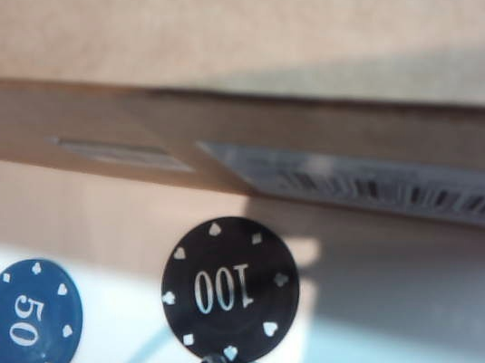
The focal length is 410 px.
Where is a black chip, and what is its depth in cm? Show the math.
Position in the image: (231, 278)
Edges: (216, 352), (246, 219)
Apparent size = sqrt((246 - 216)^2 + (352 - 219)^2) = 136 px
True size ≈ 3.6 cm
Depth = focal length * true size / apparent size = 410 * 3.6 / 136 = 10.9 cm
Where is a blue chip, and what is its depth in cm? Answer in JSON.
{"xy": [32, 316], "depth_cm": 12.8}
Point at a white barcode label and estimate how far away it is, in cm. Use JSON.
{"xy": [411, 189], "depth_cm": 6.8}
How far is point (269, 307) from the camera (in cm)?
10.6
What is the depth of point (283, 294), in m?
0.105
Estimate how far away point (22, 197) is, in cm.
13.9
